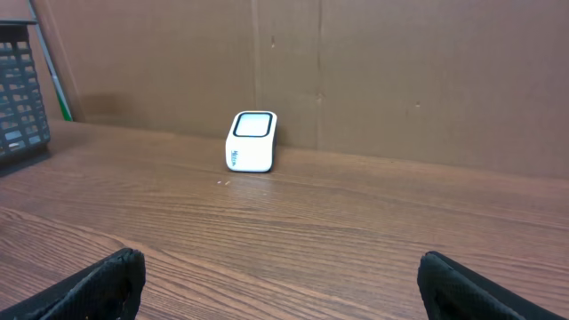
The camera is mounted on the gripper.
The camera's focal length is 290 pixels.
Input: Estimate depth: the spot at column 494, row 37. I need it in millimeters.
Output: 459
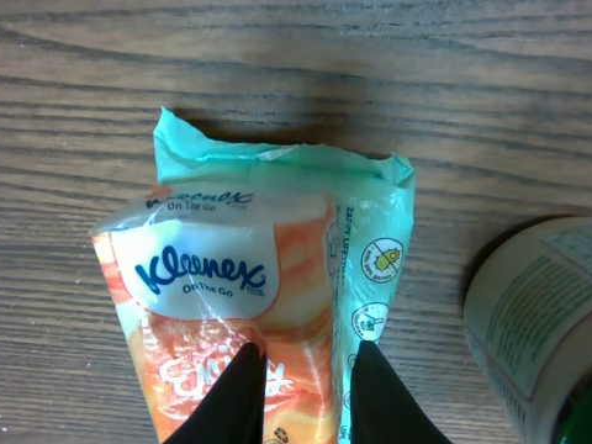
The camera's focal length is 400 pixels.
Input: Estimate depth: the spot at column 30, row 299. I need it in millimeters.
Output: 154
